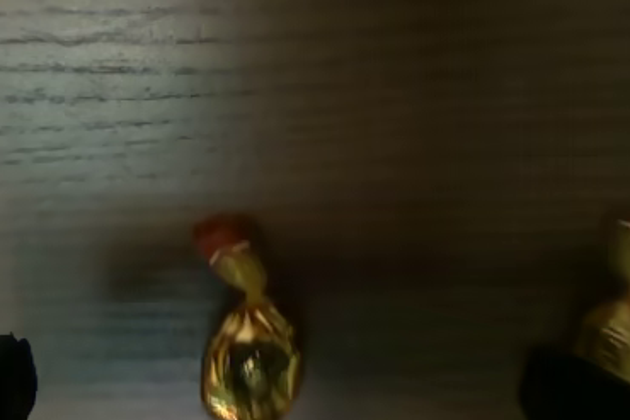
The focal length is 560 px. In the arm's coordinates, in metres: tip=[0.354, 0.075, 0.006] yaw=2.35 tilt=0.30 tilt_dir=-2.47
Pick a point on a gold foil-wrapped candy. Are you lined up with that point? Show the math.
Gold foil-wrapped candy: pixel (249, 361)
Spot straight below the gripper: (283, 312)
Offset right in the picture ≈ -0.007 m
Offset up in the picture ≈ -0.009 m
Picture right, in the arm's axes = (cos(yaw), sin(yaw)) = (cos(2.35), sin(2.35)) = (-0.703, 0.711)
Picture up, in the arm's axes = (-sin(yaw), cos(yaw)) = (-0.711, -0.703)
Move = offset right × picture right + offset up × picture up = -0.007 × (-0.703, 0.711) + (-0.009) × (-0.711, -0.703) = (0.011, 0.001) m
New position = tip + move = (0.354, 0.075) + (0.011, 0.001) = (0.365, 0.076) m
Length of the move = √(0.011² + 0.001²) = 0.011 m
Lined up (within 0.02 m)? 0.011 < 0.02, so yes
